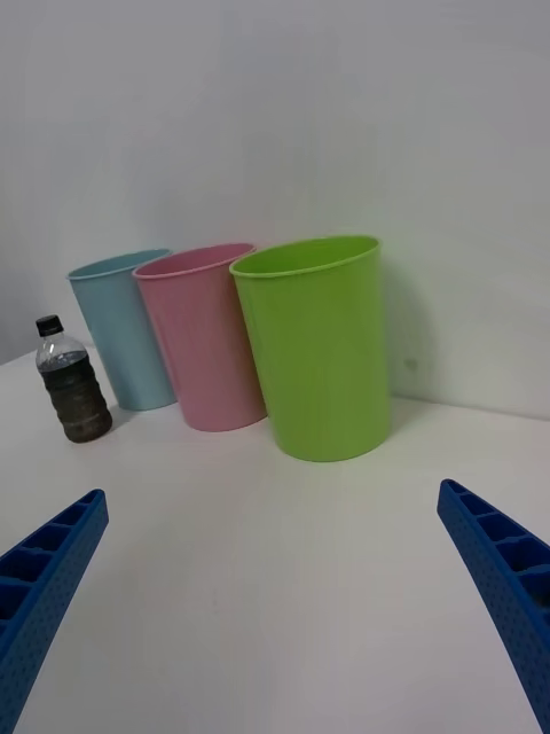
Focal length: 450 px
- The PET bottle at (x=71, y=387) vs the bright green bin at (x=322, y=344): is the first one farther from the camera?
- Yes.
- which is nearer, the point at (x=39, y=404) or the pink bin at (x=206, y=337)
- The pink bin at (x=206, y=337).
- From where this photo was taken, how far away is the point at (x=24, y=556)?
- 0.120 m.
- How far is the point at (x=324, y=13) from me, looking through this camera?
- 0.459 m.
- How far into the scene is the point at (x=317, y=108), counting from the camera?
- 0.507 m.
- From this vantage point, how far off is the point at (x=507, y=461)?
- 0.451 m.
